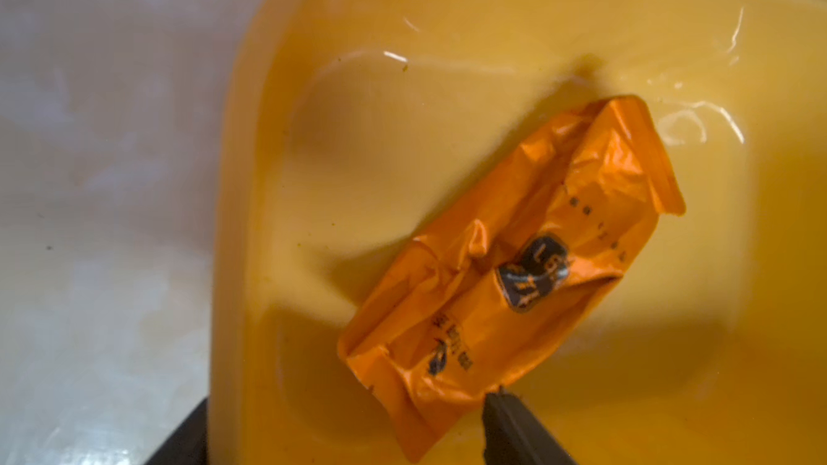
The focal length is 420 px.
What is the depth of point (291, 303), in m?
0.138
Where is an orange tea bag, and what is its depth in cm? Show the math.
Pixel: (509, 265)
Opposite edges: (371, 391), (659, 140)
Apparent span = √((659 − 371)² + (391 − 140)²) = 382 px
Real span ≈ 12.7 cm
Depth = focal length × real span / apparent span = 420 × 12.7 / 382 = 14.0 cm
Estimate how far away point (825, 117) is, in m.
0.164
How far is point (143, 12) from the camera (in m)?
0.130
